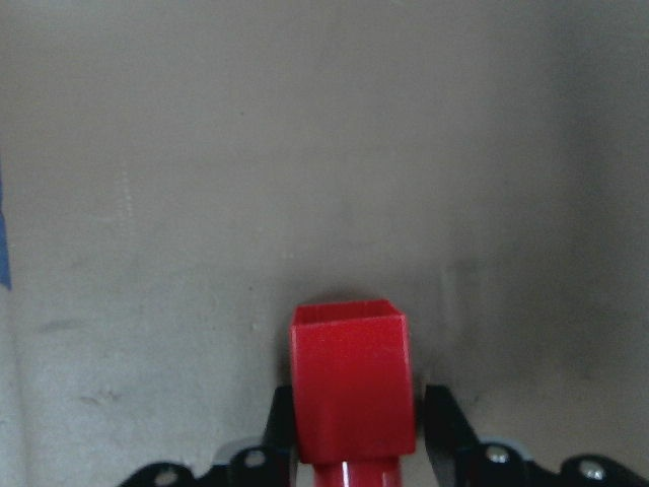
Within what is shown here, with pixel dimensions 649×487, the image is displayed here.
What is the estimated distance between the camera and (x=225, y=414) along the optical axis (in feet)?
0.52

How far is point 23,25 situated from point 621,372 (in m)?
0.23

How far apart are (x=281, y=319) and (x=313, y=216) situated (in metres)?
0.04

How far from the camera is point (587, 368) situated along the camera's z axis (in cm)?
16.1

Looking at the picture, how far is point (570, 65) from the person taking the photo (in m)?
0.16

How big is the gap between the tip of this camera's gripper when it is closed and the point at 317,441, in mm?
39

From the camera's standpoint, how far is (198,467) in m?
0.16

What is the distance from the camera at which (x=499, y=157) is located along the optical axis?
159 millimetres

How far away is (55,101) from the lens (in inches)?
6.10

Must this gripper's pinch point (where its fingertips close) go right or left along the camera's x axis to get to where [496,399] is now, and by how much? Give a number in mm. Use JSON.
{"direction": "right", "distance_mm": 46}

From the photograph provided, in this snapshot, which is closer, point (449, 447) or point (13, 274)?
point (449, 447)

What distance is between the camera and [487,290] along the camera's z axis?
0.523ft

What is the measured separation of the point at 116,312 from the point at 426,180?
0.11 m

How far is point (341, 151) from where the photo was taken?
158 millimetres

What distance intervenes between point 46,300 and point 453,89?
0.501 feet

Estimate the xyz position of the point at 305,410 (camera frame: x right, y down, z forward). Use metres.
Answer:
(-0.006, 0.044, 0.125)

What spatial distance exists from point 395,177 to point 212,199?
62mm

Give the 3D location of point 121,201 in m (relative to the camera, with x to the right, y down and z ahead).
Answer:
(-0.068, -0.014, 0.156)

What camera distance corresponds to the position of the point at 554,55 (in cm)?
15.9

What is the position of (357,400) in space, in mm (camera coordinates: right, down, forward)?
(8, 41, 125)

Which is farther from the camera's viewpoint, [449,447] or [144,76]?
[144,76]

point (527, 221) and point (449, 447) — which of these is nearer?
point (449, 447)

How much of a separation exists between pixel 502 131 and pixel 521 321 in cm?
6.5

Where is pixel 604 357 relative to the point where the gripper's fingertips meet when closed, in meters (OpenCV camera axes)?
(0.084, -0.019, 0.001)
